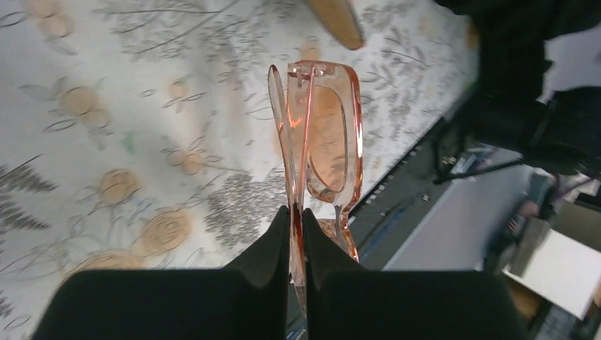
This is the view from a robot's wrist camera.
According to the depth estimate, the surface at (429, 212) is 41.3 cm from the camera.
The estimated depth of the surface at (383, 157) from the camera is 30.1 cm.
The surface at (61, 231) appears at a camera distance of 14.3 cm.
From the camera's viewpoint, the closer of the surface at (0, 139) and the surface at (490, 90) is the surface at (0, 139).
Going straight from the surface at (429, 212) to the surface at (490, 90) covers 17.6 cm.
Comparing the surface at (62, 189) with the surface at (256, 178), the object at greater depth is the surface at (256, 178).
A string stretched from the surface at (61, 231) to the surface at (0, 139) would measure 4.7 cm.
